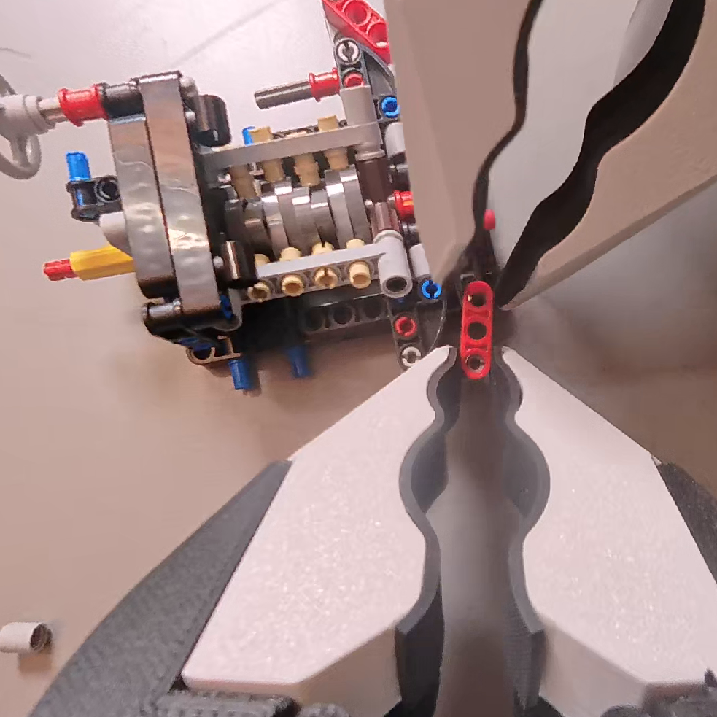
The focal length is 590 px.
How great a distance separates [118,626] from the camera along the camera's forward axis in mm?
74

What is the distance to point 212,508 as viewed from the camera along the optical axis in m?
0.17

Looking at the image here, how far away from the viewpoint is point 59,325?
189 mm

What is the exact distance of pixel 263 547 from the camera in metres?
0.08

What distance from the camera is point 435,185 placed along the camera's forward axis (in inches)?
4.39

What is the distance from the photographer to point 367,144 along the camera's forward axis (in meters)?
0.15

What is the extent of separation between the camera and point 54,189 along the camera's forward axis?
198 millimetres

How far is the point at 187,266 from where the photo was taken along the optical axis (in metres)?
0.13
